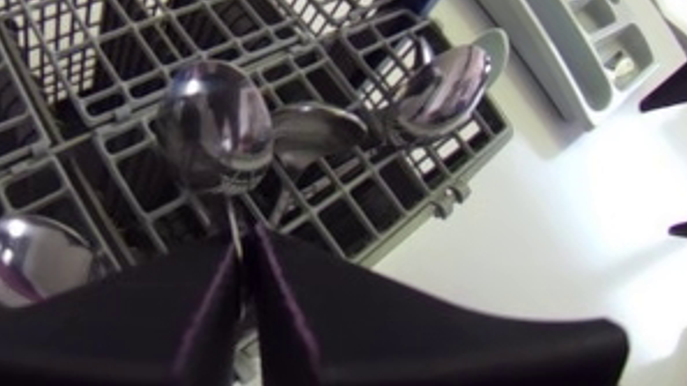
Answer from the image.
Operator: Which is the more faraway one, pixel x=343, y=283 or pixel x=75, y=107? Use a full sentence.
Robot: Between pixel x=343, y=283 and pixel x=75, y=107, the one lying at greater depth is pixel x=75, y=107.
Operator: Say the depth of pixel x=130, y=102. A rough figure will do. Use a full sentence.
Robot: The distance between the lens and pixel x=130, y=102 is 137mm.
Operator: Which one is farther, camera-wise: pixel x=473, y=86 or pixel x=581, y=241? Use a full sentence.
Robot: Of pixel x=473, y=86 and pixel x=581, y=241, the more remote from the camera is pixel x=581, y=241.
Operator: Checking: how far is pixel x=216, y=216 from my camera right now? A rough figure will do. Use a full sentence.
Robot: Measured from the camera, pixel x=216, y=216 is 135mm away.
Operator: If I'm looking through this camera, how far away is pixel x=556, y=130? A rough figure will do. Use a full sentence.
Robot: Along the camera's viewing axis, pixel x=556, y=130 is 446mm out.
Operator: Measure pixel x=581, y=241 to pixel x=473, y=86, straight line. A rough figure will do. Use a full sentence.
Robot: The vector from pixel x=581, y=241 to pixel x=473, y=86 has a length of 297mm.
Operator: How far apart are pixel x=343, y=283 and pixel x=556, y=130 in real space, point to point? A rough figure will do. Use a full sentence.
Robot: Between pixel x=343, y=283 and pixel x=556, y=130, the distance is 423mm.
